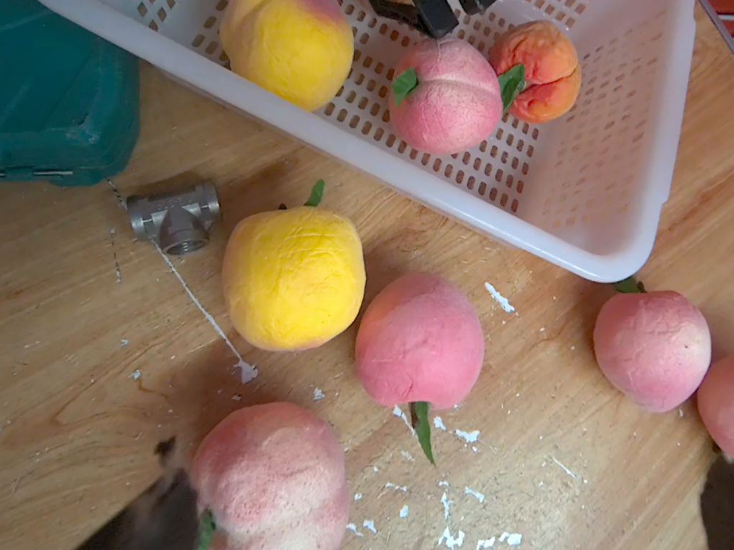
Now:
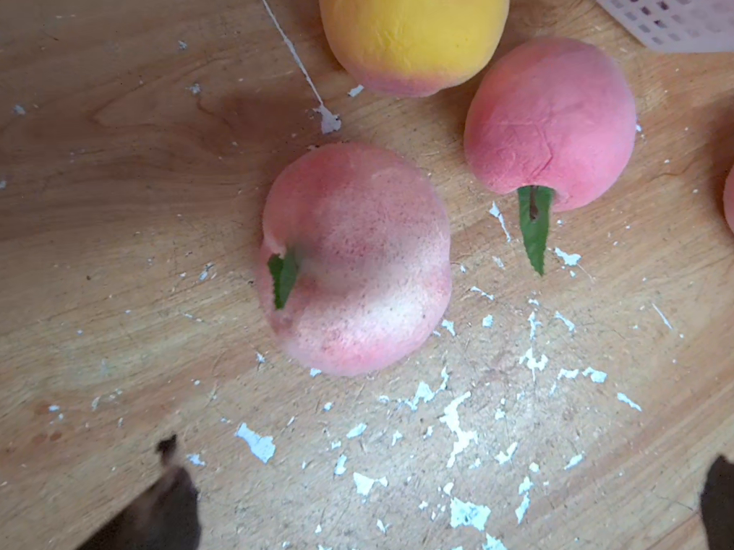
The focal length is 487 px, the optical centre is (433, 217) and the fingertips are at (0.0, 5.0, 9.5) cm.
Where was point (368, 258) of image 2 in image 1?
[263, 514]
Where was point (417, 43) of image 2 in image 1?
[291, 329]
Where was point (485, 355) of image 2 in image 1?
[406, 544]
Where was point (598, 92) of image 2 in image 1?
[437, 327]
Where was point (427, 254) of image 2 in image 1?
[315, 493]
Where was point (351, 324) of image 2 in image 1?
out of view
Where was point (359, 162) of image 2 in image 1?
[254, 432]
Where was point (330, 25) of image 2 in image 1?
[231, 316]
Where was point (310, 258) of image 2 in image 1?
[220, 521]
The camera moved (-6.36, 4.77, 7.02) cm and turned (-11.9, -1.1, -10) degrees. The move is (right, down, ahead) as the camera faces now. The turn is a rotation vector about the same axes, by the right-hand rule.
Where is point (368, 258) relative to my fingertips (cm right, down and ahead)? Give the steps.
In image 1: (263, 514)
Lens distortion: small
With the camera's turn undone = (263, 514) rotated by (11.9, 1.1, 10) degrees = (252, 359)
Shift in x = 252 − 368 = -116 px
Pixels from centre = 252 − 433 = -181 px
Depth = (focal length × move right − pixels from centre × move ahead) ÷ shift = (487 × (-6.36) − (-181) × 7.02) ÷ (-116) = (-3097.32 − (-1270.62)) ÷ (-116) = -1826.7 ÷ (-116) = 15.7 cm
Right of the camera = (x − centre x) × depth ÷ focal length = (368 − 433) × 15.7 ÷ 487 = -2.1 cm
Down from the camera = (y − centre y) × depth ÷ focal length = (258 − 217) × 15.7 ÷ 487 = 1.3 cm
From the fingertips = (right, down, depth) − fingertips = (-2.1, 1.3, 15.7) − (0.0, 5.0, 9.5) = (-2.1, -3.7, 6.2) cm
Is that point where the fingertips would close? no
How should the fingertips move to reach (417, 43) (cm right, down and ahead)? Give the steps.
In image 1: (291, 329)
Lens distortion: small, but non-square pixels can throw off triangulation
Depth ≈ 17.7 cm
Right of the camera ≈ -0.6 cm
Down from the camera ≈ -5.9 cm
From the fingertips = (right, down, depth) − fingertips = (-0.6, -5.9, 17.7) − (0.0, 5.0, 9.5) = (-0.6, -10.9, 8.2) cm
Is that point where the fingertips would close? no
